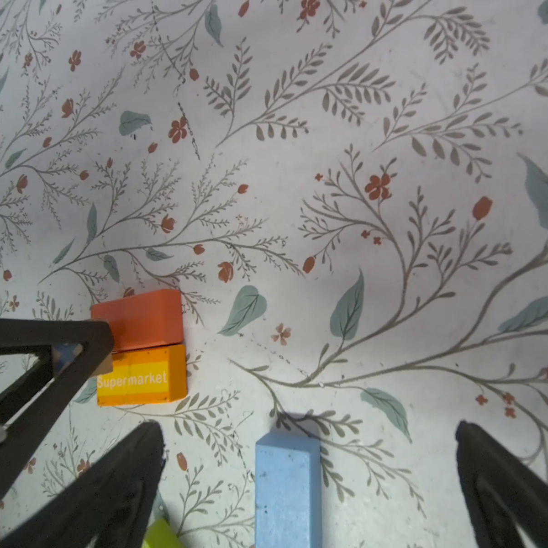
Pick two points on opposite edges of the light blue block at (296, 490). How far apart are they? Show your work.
Actual span ≈ 3.1 cm
Opposite edges: (255, 490), (321, 490)
Span in pixels = 321 - 255 = 66 px
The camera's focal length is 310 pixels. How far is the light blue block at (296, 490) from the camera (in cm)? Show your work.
Depth = focal length · actual span / span in pixels = 310 · 3.1 / 66 = 14.6 cm
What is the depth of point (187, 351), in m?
0.184
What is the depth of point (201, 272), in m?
0.187
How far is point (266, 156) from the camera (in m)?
0.180
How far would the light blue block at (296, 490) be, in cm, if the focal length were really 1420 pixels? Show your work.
Depth = focal length · actual span / span in pixels = 1420 · 3.1 / 66 = 66.7 cm
